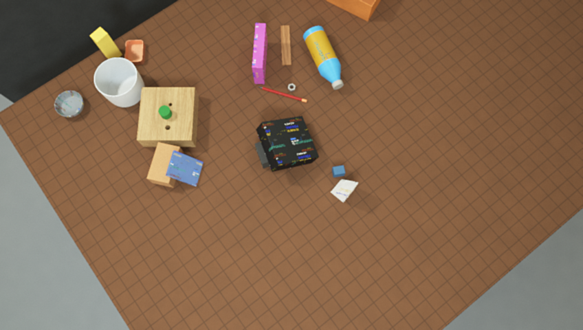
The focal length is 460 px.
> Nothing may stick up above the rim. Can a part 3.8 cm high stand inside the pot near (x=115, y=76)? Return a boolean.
true
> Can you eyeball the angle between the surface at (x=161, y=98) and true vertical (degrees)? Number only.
90
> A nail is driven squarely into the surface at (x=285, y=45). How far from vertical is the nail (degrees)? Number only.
0
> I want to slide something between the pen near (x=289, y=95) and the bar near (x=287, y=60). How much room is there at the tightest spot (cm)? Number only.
8.2
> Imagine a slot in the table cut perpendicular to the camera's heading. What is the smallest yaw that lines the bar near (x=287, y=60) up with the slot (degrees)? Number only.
87
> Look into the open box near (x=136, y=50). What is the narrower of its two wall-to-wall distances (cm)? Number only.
4.6
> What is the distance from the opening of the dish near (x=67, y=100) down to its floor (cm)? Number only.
2.1
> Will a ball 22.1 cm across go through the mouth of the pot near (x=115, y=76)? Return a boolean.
false
